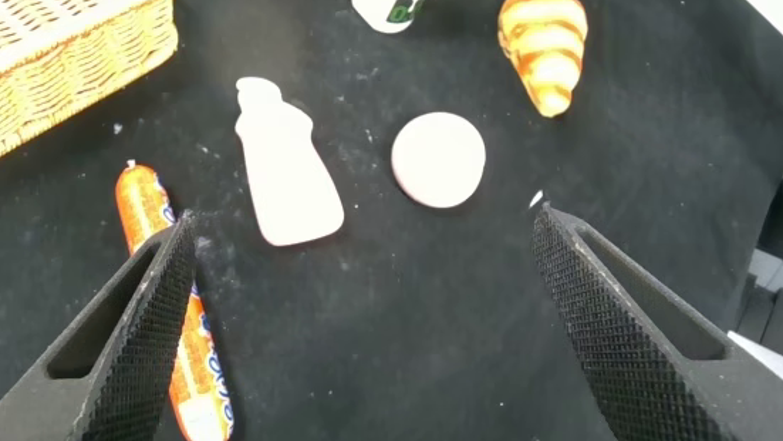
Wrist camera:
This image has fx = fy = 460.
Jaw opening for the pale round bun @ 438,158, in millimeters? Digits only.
67

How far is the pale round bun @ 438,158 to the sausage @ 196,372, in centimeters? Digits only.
21.1

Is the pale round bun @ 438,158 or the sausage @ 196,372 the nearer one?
sausage

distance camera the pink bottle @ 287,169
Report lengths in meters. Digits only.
0.292

